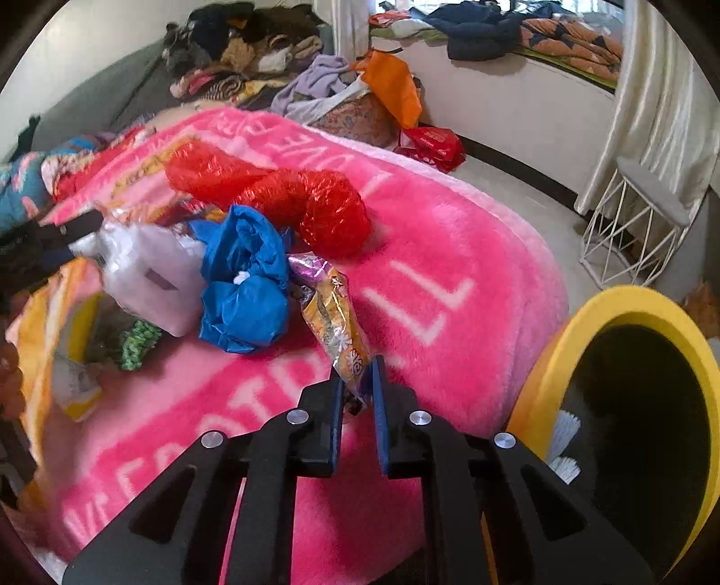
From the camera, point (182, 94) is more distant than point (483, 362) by 95.7 cm.
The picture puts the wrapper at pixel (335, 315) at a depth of 10.9 cm.
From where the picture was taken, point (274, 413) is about 12.2 cm away.
